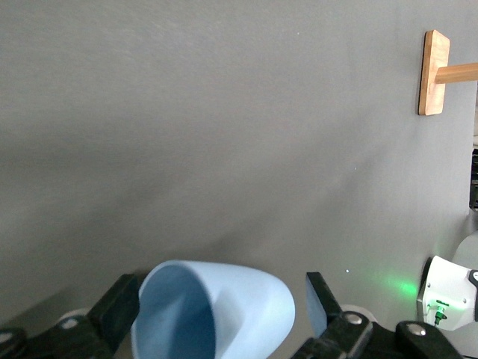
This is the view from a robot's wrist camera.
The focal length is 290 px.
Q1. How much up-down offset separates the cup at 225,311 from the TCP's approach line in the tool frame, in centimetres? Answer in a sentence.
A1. In the end effector frame, the vertical misalignment between the approach axis and the cup at 225,311 is 0.9 cm down.

